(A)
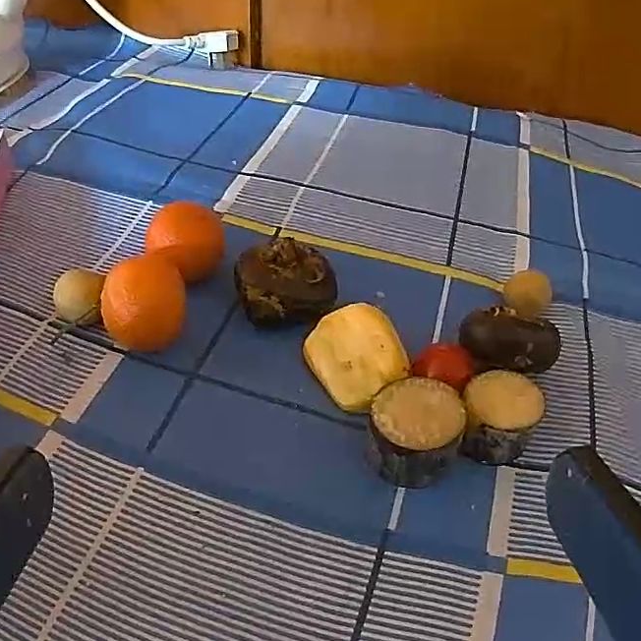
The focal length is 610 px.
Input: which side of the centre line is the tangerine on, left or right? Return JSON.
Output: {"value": "left"}
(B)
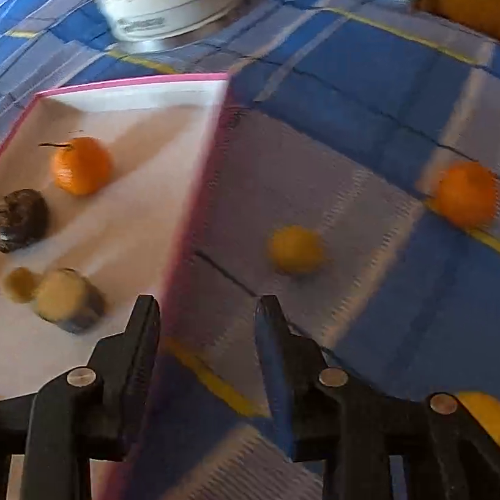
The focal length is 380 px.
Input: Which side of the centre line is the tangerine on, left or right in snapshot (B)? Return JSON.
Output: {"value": "right"}
